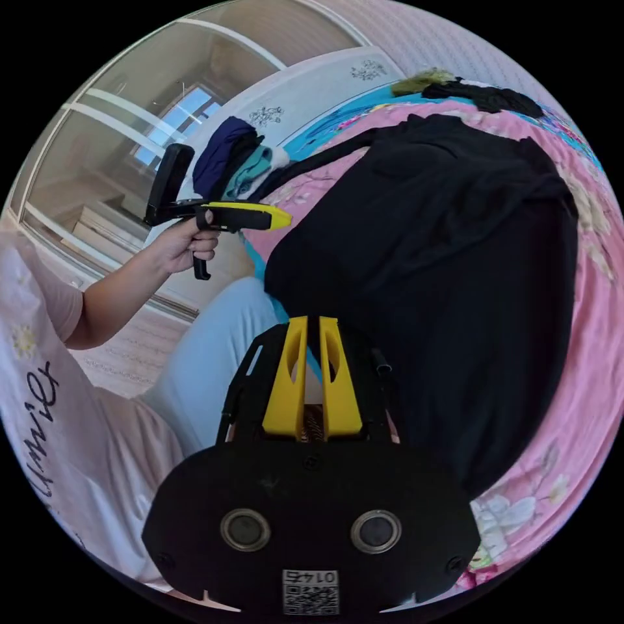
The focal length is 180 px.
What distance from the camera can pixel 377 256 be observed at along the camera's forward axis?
186 millimetres

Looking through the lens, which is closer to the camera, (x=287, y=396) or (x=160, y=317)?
(x=287, y=396)

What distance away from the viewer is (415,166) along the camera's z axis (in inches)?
7.06

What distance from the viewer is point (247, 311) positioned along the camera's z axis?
346 millimetres

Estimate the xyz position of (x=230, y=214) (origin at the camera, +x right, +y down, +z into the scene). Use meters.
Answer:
(-0.100, -0.126, 0.190)

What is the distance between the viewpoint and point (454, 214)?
5.44 inches

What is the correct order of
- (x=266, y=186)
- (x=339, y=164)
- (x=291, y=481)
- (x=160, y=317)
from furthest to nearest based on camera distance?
(x=160, y=317)
(x=266, y=186)
(x=339, y=164)
(x=291, y=481)

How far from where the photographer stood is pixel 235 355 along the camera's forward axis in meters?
0.31

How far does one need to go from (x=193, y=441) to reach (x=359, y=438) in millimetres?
309

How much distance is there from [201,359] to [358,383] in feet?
0.99

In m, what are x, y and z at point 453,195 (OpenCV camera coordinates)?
(0.161, -0.138, 0.142)

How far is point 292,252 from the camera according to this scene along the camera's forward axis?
29.4 cm

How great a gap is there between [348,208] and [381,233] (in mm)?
82

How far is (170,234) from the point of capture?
7.29 inches

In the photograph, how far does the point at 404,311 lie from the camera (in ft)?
0.51

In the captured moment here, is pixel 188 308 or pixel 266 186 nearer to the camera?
pixel 266 186

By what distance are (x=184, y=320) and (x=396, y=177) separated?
5.583 feet

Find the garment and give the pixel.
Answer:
(455,273)
